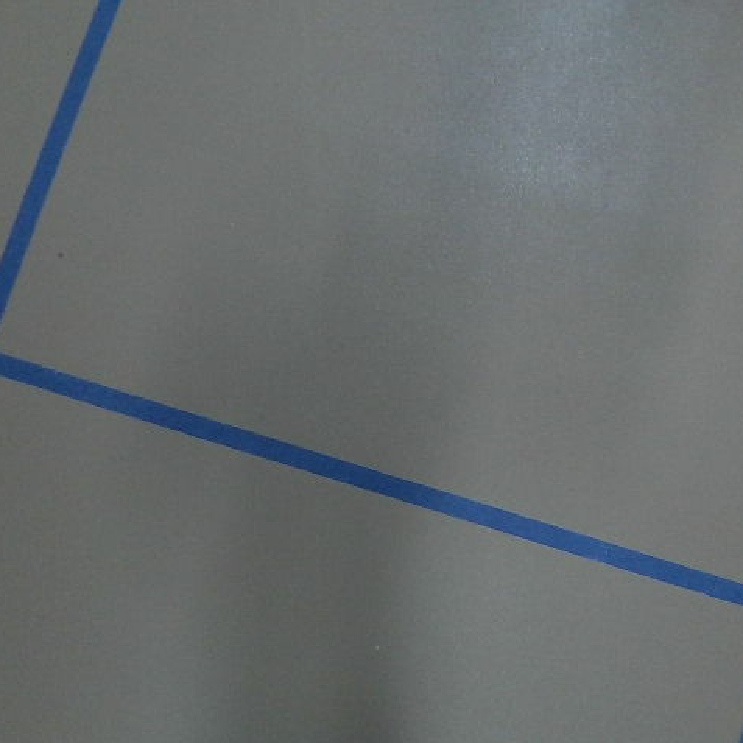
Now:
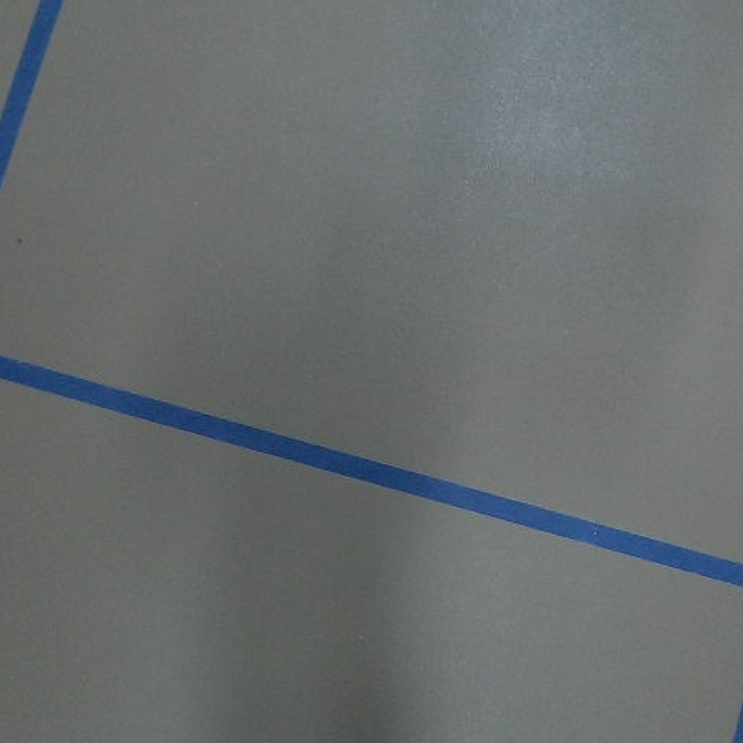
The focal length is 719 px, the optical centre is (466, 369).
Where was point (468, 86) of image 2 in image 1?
[493, 119]
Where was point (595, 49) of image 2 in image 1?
[615, 87]
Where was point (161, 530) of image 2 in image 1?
[186, 537]
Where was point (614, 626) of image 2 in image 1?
[621, 643]
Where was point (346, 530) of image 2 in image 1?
[364, 542]
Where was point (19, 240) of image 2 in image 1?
[60, 254]
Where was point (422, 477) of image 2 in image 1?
[440, 492]
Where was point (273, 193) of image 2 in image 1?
[304, 216]
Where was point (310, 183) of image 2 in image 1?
[340, 207]
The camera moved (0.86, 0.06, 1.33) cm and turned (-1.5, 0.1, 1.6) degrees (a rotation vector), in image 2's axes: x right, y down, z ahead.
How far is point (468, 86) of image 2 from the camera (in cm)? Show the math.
In image 1: (493, 119)
Lens distortion: small
Corrected for the turn = (493, 119) rotated by (1.5, -0.1, -1.6) degrees = (485, 97)
Shift in x = 485 − 468 = 17 px
Pixels from centre = 485 − 466 = 19 px
Depth = (focal length × move right − pixels from centre × move ahead) ÷ shift = (719 × 0.86 − 19 × 1.33) ÷ 17 = (618.34 − 25.27) ÷ 17 = 593.07 ÷ 17 = 34.9 cm
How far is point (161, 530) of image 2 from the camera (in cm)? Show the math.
In image 1: (186, 537)
Lens distortion: small
Corrected for the turn = (186, 537) rotated by (1.5, -0.1, -1.6) degrees = (191, 525)
Shift in x = 191 − 161 = 30 px
Pixels from centre = 191 − 466 = -275 px
Depth = (focal length × move right − pixels from centre × move ahead) ÷ shift = (719 × 0.86 − (-275) × 1.33) ÷ 30 = (618.34 − (-365.75)) ÷ 30 = 984.09 ÷ 30 = 32.8 cm
